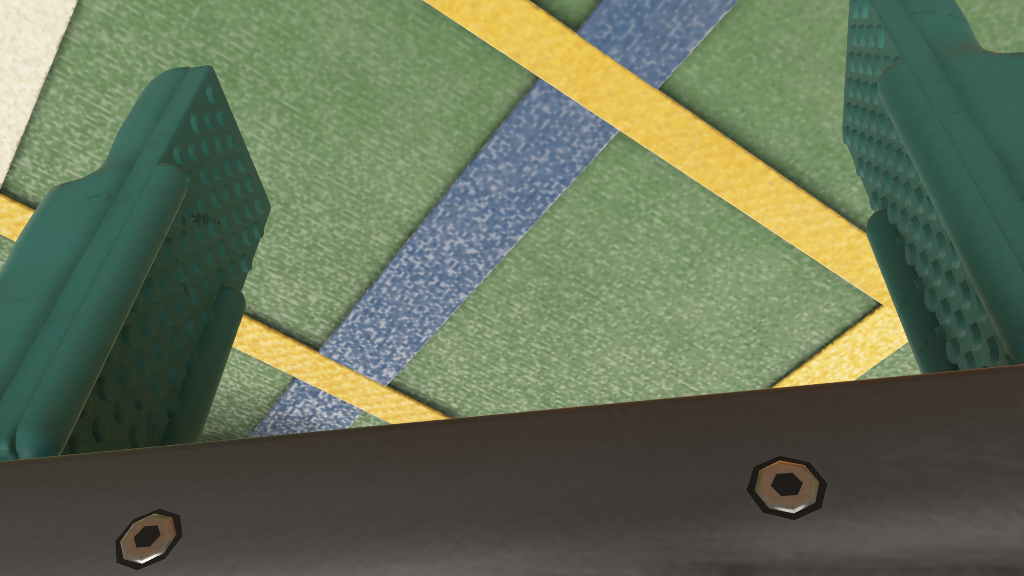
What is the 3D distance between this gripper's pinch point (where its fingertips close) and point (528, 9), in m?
0.405

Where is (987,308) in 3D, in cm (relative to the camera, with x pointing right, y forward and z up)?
(4.3, 8.8, -0.2)

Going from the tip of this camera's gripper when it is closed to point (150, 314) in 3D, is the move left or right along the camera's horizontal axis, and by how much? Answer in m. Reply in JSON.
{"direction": "left", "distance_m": 0.048}

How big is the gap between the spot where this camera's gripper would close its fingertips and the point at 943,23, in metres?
0.059

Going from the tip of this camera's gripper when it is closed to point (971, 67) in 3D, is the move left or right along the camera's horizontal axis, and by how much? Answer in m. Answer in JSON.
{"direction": "right", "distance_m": 0.049}

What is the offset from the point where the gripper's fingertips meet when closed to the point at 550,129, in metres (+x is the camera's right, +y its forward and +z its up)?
(0.020, 0.436, 0.067)

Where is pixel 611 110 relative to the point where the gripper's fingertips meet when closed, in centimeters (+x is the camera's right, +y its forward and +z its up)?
(5.6, 42.3, 7.6)

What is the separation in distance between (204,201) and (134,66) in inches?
19.52

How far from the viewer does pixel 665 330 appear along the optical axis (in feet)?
2.285

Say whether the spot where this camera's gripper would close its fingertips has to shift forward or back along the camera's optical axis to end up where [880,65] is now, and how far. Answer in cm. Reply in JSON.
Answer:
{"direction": "back", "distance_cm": 2.8}

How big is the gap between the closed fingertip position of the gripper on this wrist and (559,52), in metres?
0.415

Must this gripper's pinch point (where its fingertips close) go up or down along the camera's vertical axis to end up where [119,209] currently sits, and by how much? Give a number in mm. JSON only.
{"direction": "down", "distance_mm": 20}

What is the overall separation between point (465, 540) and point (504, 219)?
0.574 metres

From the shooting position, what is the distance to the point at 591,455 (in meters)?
0.066

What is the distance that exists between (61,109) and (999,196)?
2.027ft

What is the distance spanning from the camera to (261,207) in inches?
6.27

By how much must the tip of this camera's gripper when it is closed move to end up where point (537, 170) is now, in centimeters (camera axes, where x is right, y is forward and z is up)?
(1.3, 45.6, 4.4)

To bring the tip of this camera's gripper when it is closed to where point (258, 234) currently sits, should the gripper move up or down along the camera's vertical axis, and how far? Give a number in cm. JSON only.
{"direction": "down", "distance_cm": 2.1}

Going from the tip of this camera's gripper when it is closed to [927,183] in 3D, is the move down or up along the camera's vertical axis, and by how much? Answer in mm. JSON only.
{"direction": "down", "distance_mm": 19}

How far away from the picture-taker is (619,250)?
25.65 inches
